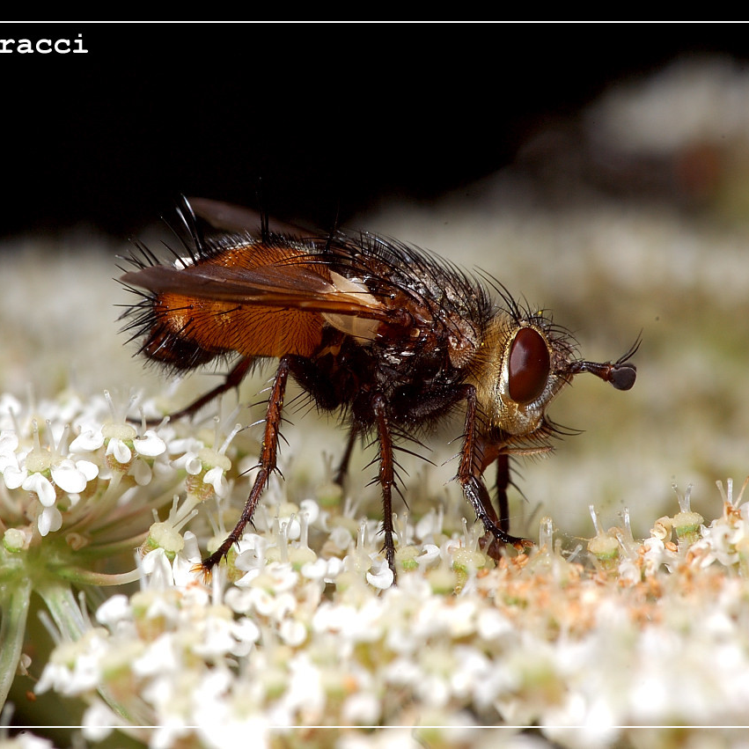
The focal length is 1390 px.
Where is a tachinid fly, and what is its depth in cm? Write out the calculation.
Position in the image: (360, 347)
Edges: (130, 261), (626, 387)
Size in pixels = √((626 − 130)² + (387 − 261)²) = 512 px
Physical size ≈ 1.3 cm
Distance from the camera = focal length × physical size / size in pixels = 1390 × 1.3 / 512 = 3.5 cm
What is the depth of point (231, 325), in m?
0.034
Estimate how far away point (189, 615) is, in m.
0.029
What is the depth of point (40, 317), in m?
0.051
